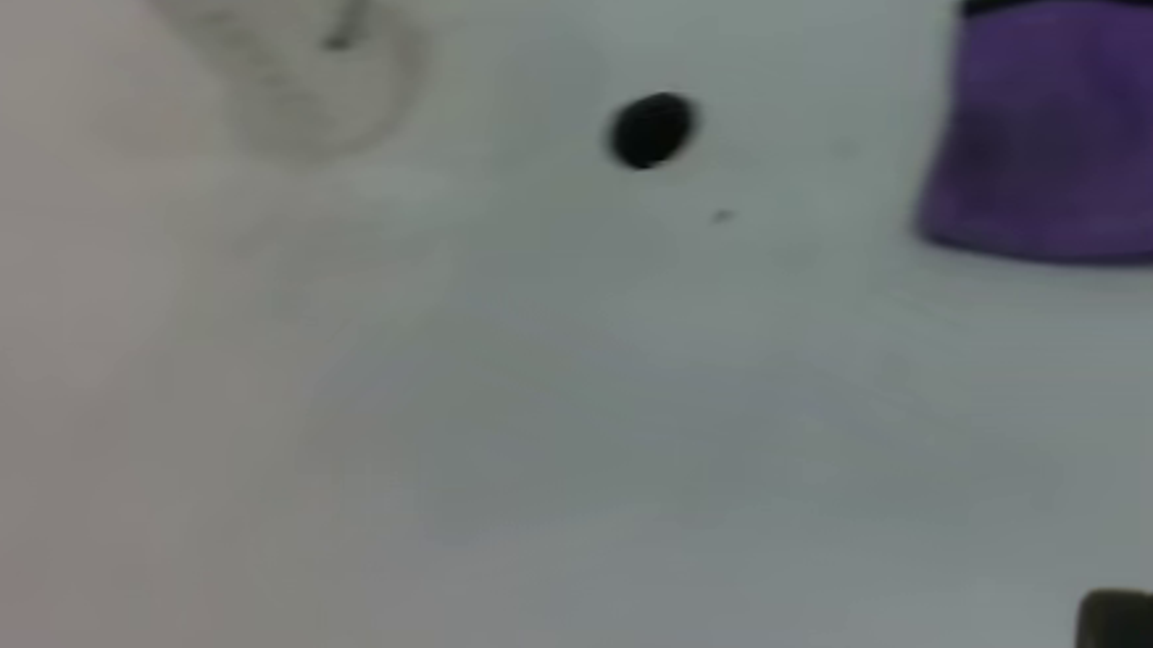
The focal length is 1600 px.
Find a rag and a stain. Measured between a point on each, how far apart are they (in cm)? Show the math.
Rag: at (1077, 125), depth ~ 41.9 cm
Stain: at (654, 130), depth ~ 45.6 cm
Gap in the image plane ~ 11.4 cm
Depth gap = 45.6 - 41.9 = 3.7 cm
Distance = sqrt(gap in the image plane**2 + depth gap**2) = sqrt(11.4**2 + 3.7**2) = 12.0 cm
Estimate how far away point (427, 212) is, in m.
0.46
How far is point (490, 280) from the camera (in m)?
0.44
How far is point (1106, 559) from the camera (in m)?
0.36
